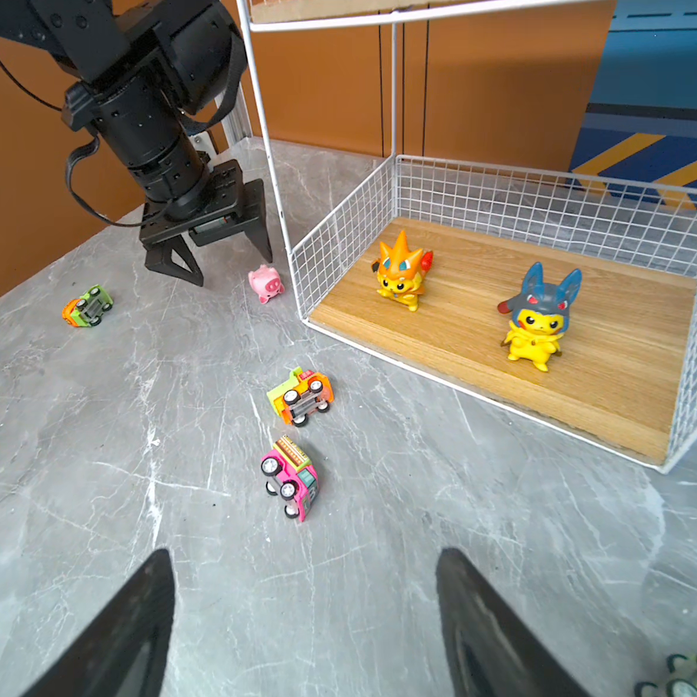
Along the approach direction, how far is the pink pig past the fingertips? Give it in inches.
Approx. 13.7 inches.
how much further forward from the gripper tips to the pink car at (292, 481)
Give it in inches.
About 5.7 inches.
is the pink pig left of the jaws
Yes
Exercise: find the lateral displacement from the fingertips to the pink car at (292, 481). Give it in inches.
Roughly 0.2 inches left for the pink car at (292, 481).
